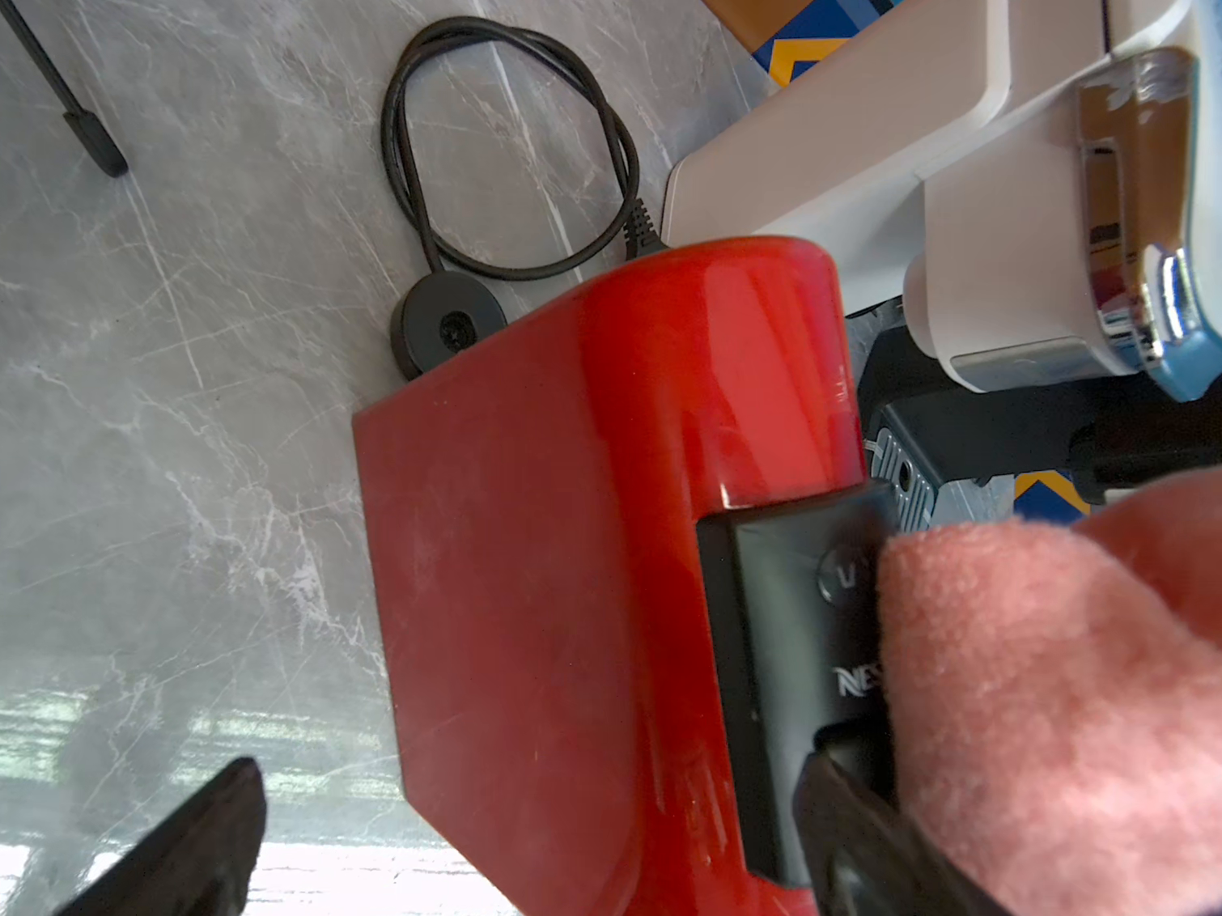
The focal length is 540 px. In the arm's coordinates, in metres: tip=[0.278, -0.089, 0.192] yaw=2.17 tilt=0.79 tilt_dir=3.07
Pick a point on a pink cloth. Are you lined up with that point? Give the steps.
Pink cloth: at (1104, 659)
Spot straight below the gripper: (323, 642)
Error right in the picture: about 0.075 m
Error up in the picture: about 0.021 m, ignoring height (the point only appears below the landing spot because of the viewpoint)
Picture right, in the arm's axes = (cos(yaw), sin(yaw)) = (cos(2.17), sin(2.17)) = (-0.564, 0.826)
Picture up, in the arm's axes = (-sin(yaw), cos(yaw)) = (-0.826, -0.564)
Move = error right * picture right + error up * picture up = 0.075 * (-0.564, 0.826) + 0.021 * (-0.826, -0.564) = (-0.060, 0.050) m
Target = tip + move = (0.278, -0.089) + (-0.060, 0.050) = (0.218, -0.039) m
Distance to move = sqrt((-0.060)^2 + 0.050^2) = 0.078 m
Lined up (within 0.02 m)? 0.078 >= 0.02, so no
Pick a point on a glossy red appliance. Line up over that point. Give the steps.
Glossy red appliance: at (656, 406)
Spot straight below the gripper: (323, 642)
Error right in the picture: about 0.033 m
Error up in the picture: about 0.067 m
Picture right, in the arm's axes = (cos(yaw), sin(yaw)) = (cos(2.17), sin(2.17)) = (-0.564, 0.826)
Picture up, in the arm's axes = (-sin(yaw), cos(yaw)) = (-0.826, -0.564)
Move = error right * picture right + error up * picture up = 0.033 * (-0.564, 0.826) + 0.067 * (-0.826, -0.564) = (-0.074, -0.011) m
Target = tip + move = (0.278, -0.089) + (-0.074, -0.011) = (0.204, -0.100) m
Distance to move = sqrt((-0.074)^2 + (-0.011)^2) = 0.075 m
Lined up to begin with (within 0.02 m)? 0.075 >= 0.02, so no
